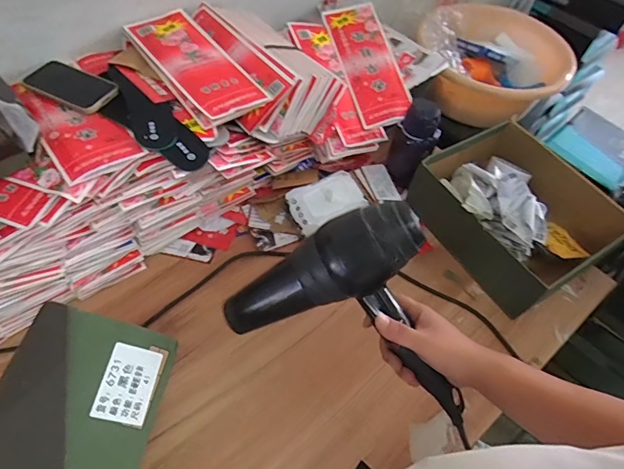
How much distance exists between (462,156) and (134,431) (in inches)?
32.17

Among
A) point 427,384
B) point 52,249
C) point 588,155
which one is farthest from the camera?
point 588,155

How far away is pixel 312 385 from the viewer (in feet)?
2.213

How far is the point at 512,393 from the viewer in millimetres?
424

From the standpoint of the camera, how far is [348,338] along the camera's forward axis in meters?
0.695

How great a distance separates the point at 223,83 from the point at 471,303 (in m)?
0.599

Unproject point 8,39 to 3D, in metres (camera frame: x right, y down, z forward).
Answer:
(-0.494, -0.316, 0.676)

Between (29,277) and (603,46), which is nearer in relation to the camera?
(29,277)

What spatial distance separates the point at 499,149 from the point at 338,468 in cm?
68.2

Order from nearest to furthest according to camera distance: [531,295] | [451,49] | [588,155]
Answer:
[531,295], [451,49], [588,155]

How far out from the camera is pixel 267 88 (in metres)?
0.723

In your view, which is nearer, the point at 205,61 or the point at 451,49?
the point at 205,61

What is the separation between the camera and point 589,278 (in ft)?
2.652

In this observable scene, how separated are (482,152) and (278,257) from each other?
0.491 metres

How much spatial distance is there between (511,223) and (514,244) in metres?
0.069

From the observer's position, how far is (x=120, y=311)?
2.446ft

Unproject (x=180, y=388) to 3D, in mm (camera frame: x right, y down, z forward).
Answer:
(-210, 245, 664)

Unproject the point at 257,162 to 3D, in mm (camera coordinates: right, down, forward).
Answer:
(-103, -137, 789)

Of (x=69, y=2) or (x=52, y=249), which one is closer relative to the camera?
(x=52, y=249)

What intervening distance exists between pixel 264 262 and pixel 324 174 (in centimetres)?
22.7

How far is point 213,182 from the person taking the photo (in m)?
0.764

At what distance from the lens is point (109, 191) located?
0.619m

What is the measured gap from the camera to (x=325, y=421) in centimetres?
65.6
